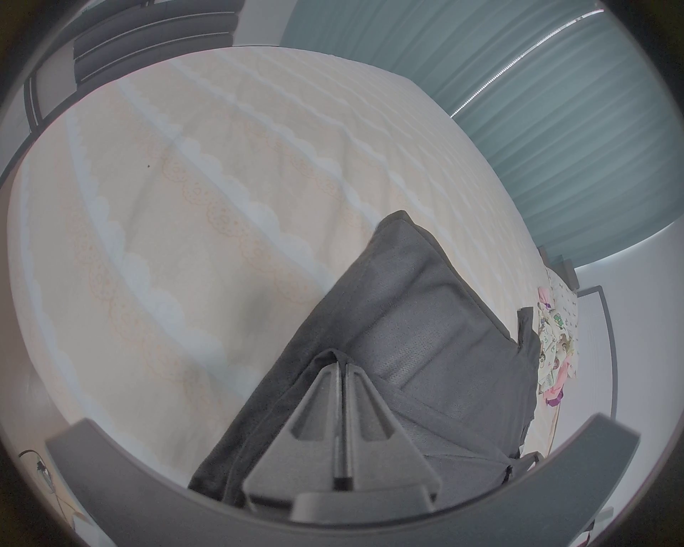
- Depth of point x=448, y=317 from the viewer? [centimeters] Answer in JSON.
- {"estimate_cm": 16.2}
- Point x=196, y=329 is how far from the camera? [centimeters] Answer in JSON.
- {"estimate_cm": 7.5}
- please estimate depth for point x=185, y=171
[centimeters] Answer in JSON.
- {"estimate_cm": 9.1}
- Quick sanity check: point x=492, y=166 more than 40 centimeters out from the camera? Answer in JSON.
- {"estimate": true}
